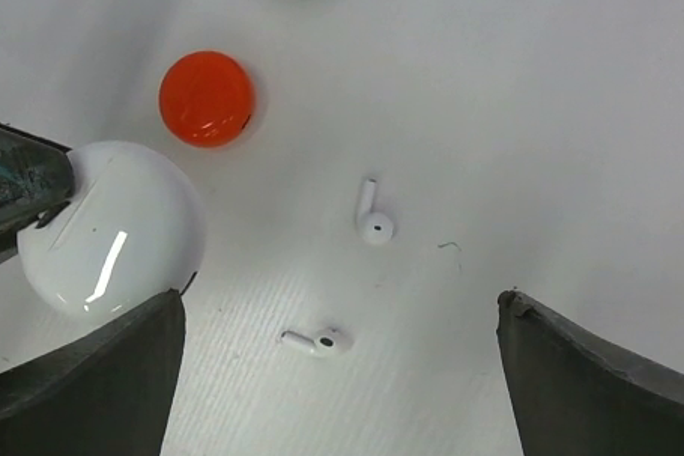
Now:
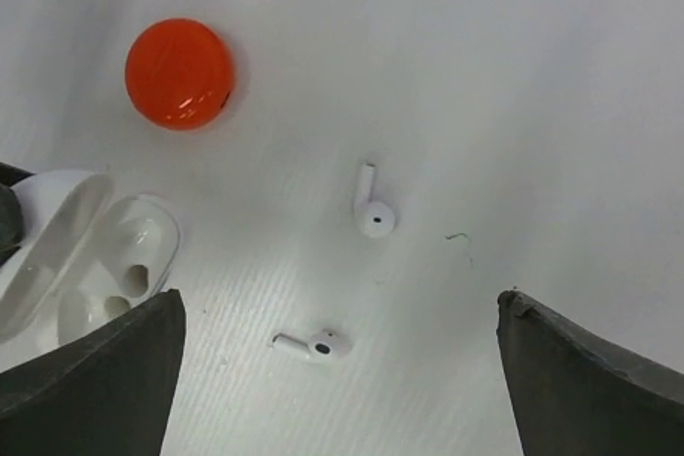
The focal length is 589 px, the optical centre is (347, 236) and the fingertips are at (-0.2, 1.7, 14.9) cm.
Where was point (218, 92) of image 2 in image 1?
[240, 115]
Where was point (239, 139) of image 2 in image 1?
[257, 156]
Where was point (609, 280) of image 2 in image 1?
[583, 288]
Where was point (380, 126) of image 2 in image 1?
[382, 147]
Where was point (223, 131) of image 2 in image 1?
[243, 149]
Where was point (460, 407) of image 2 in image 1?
[450, 400]
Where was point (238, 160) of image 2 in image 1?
[255, 175]
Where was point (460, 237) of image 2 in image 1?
[451, 245]
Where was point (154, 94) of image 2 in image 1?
[183, 115]
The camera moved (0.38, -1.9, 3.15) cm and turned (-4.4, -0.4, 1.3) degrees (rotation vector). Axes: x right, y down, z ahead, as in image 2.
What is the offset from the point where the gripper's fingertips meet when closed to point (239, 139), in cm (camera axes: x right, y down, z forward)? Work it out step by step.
Same point in image 1: (257, 156)
Lens distortion: small
Corrected for the turn = (257, 156) rotated by (4.4, 0.4, -1.3) degrees = (258, 112)
Parallax in y = 112 - 139 = -27 px
Pixels from centre = 112 - 236 = -124 px
Depth = (focal length * move down - pixels from centre * move ahead) / parallax = (589 * (-1.9) - (-124) * 3.15) / (-27) = (-1119.1 - (-390.6)) / (-27) = -728.5 / (-27) = 27.0 cm
Right of the camera = (x - centre x) * depth / focal length = (239 - 347) * 27.0 / 589 = -5.0 cm
Down from the camera = (y - centre y) * depth / focal length = (139 - 236) * 27.0 / 589 = -4.4 cm
Offset = (right, down, depth) - fingertips = (-5.0, -4.4, 27.0) - (-0.2, 1.7, 14.9) = (-4.8, -6.1, 12.1) cm
Between the fingers? no
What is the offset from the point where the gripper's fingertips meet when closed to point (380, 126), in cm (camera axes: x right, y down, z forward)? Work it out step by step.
Same point in image 1: (382, 147)
Lens distortion: small
Corrected for the turn = (382, 147) rotated by (4.4, 0.4, -1.3) degrees = (384, 99)
Parallax in y = 99 - 126 = -27 px
Pixels from centre = 99 - 236 = -137 px
Depth = (focal length * move down - pixels from centre * move ahead) / parallax = (589 * (-1.9) - (-137) * 3.15) / (-27) = (-1119.1 - (-431.55)) / (-27) = -687.55 / (-27) = 25.5 cm
Right of the camera = (x - centre x) * depth / focal length = (380 - 347) * 25.5 / 589 = 1.4 cm
Down from the camera = (y - centre y) * depth / focal length = (126 - 236) * 25.5 / 589 = -4.8 cm
Offset = (right, down, depth) - fingertips = (1.4, -4.8, 25.5) - (-0.2, 1.7, 14.9) = (1.6, -6.5, 10.6) cm
Between the fingers? no
